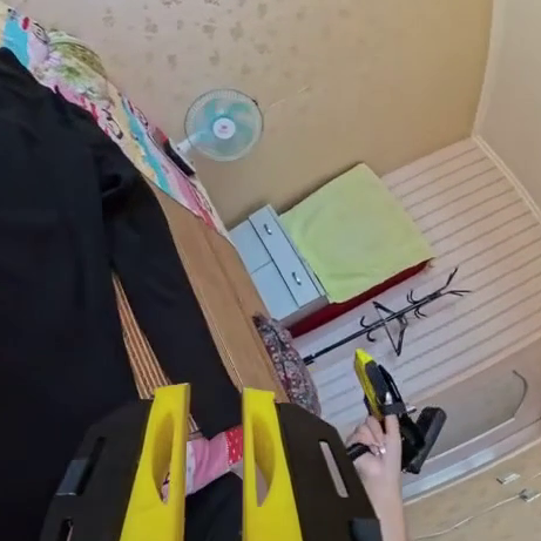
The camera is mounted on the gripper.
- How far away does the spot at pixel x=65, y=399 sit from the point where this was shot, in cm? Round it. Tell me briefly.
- The camera sees the spot at pixel x=65, y=399 at a depth of 27 centimeters.
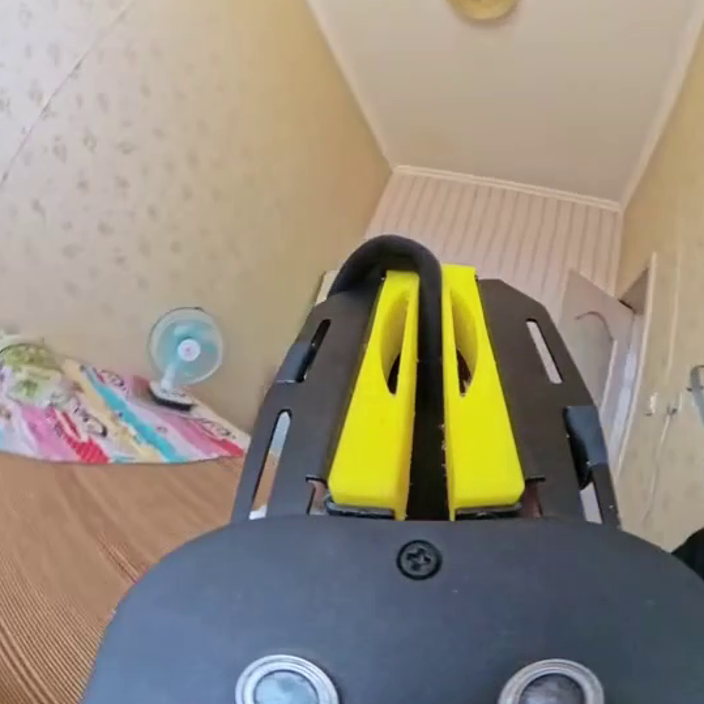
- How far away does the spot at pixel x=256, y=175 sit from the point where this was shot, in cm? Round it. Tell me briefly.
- The camera sees the spot at pixel x=256, y=175 at a depth of 213 centimeters.
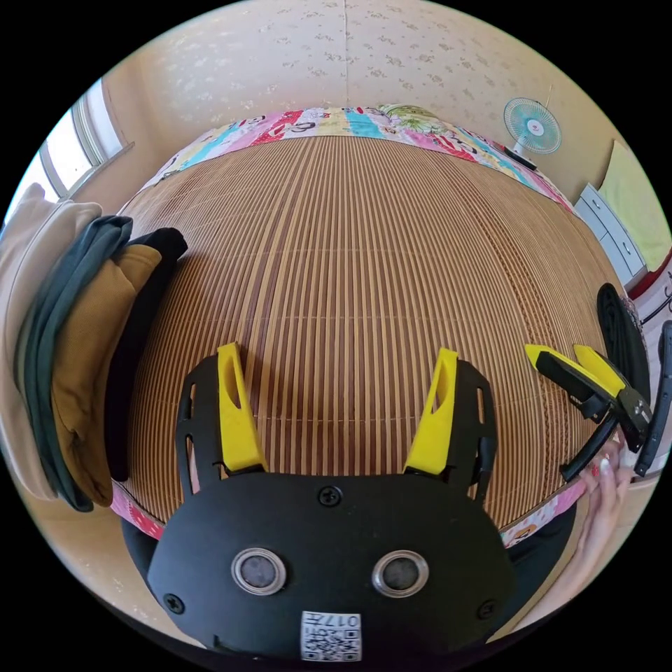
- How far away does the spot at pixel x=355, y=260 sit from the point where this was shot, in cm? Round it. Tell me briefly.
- The camera sees the spot at pixel x=355, y=260 at a depth of 17 centimeters.
